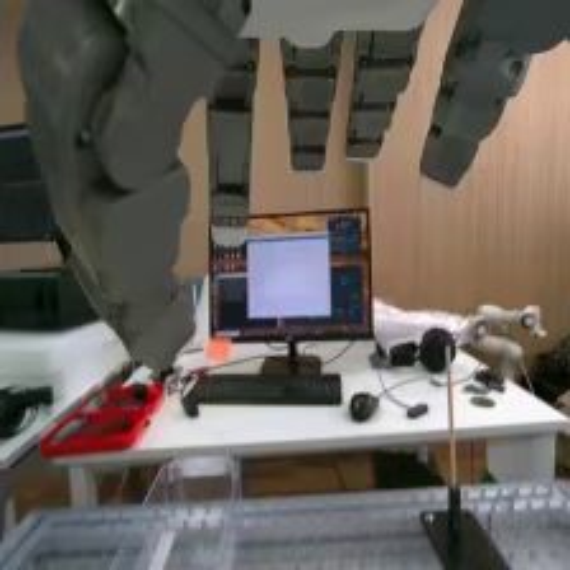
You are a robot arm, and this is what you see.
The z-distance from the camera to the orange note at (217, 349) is 111.9 cm.
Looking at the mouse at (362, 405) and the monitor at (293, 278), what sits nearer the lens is the mouse.
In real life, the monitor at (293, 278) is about 51.2 cm long.
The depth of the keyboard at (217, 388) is 100.1 cm.
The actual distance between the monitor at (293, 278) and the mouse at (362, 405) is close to 40.7 cm.
